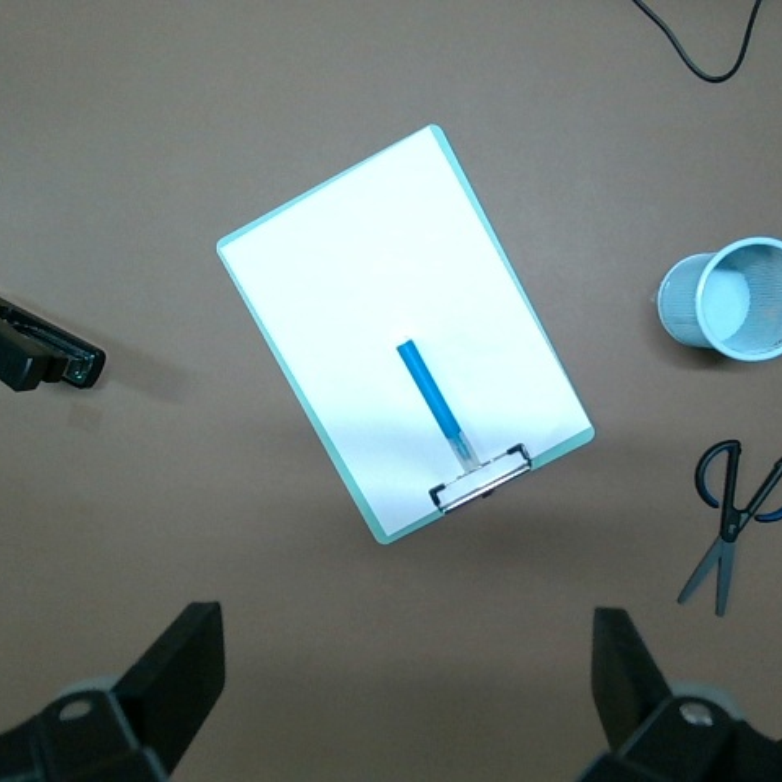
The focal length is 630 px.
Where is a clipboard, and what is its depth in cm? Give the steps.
Location: (383, 259)
Edges: (326, 183), (490, 491)
Size in the image = sqrt((490 - 326)^2 + (491 - 183)^2) = 349 px
Physical size ≈ 30.7 cm
Distance from the camera = focal length * physical size / size in the image = 630 * 30.7 / 349 = 55.4 cm
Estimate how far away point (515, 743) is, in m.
0.60
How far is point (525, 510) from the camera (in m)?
0.58
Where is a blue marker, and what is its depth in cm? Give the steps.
Location: (463, 452)
Edges: (404, 344), (473, 468)
Size in the image = sqrt((473 - 404)^2 + (468 - 344)^2) = 142 px
Physical size ≈ 12.7 cm
Distance from the camera = focal length * physical size / size in the image = 630 * 12.7 / 142 = 56.3 cm
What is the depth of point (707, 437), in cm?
56.6
